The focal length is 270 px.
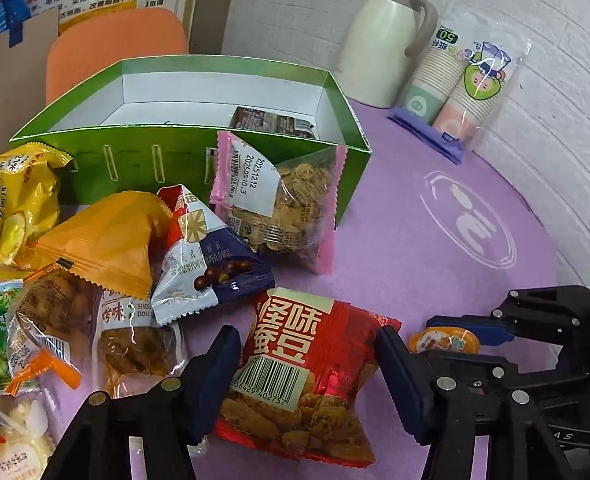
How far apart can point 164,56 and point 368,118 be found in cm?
31.2

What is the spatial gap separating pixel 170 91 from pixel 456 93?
41.4 cm

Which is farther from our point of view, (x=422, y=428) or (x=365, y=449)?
(x=365, y=449)

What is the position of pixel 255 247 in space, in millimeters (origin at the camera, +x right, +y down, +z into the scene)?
(-20, 3, 137)

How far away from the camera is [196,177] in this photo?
162 millimetres

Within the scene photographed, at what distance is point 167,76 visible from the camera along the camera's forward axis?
0.899 feet

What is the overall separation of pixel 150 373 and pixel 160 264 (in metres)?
0.054

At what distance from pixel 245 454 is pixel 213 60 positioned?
14.58 inches

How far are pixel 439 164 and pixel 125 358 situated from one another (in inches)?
15.98

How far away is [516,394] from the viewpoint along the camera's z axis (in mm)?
54

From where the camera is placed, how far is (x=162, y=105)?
296mm

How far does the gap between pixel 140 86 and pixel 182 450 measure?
39.0 cm

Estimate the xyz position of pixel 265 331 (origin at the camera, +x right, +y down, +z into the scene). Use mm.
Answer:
(-12, 37, 106)

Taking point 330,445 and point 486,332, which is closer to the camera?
point 330,445

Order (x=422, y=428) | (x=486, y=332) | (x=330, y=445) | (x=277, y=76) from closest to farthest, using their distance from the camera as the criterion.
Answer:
(x=422, y=428), (x=330, y=445), (x=486, y=332), (x=277, y=76)

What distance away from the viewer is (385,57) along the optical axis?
14.24 inches

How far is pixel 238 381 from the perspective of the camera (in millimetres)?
93

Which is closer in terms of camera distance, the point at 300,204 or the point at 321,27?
the point at 300,204

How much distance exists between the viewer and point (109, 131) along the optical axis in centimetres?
12.7

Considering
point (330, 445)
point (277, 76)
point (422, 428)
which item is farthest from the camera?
point (277, 76)

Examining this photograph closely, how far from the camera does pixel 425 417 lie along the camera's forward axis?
59 mm

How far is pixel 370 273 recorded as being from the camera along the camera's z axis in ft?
0.598

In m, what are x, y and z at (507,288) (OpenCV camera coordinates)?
(0.214, 0.044, 0.208)
